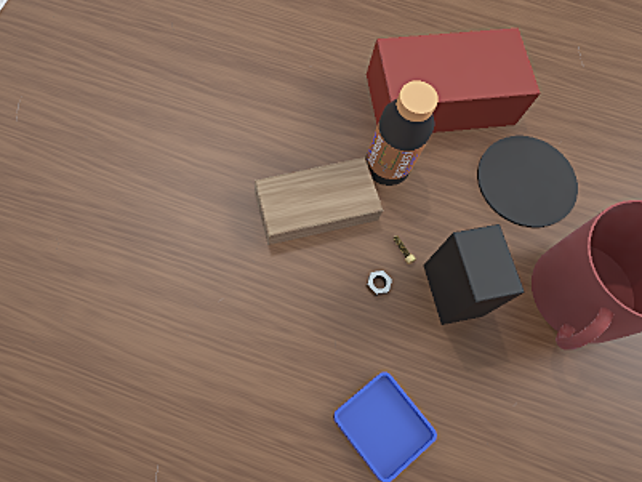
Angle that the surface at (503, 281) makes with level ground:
0 deg
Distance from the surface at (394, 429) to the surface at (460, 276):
14 cm
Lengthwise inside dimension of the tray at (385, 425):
6 cm
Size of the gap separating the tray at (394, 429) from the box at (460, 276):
7 cm
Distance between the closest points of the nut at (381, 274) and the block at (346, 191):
5 cm
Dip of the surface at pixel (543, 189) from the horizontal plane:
0 deg
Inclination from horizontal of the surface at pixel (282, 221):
1 deg
